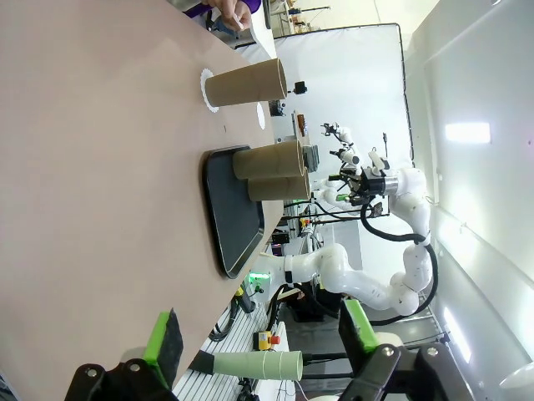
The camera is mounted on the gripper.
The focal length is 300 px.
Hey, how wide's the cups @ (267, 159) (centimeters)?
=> 7.0 centimeters wide.
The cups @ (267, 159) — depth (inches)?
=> Depth: 26.3 inches.
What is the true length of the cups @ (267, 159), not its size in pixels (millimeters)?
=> I'd guess 161 millimeters.
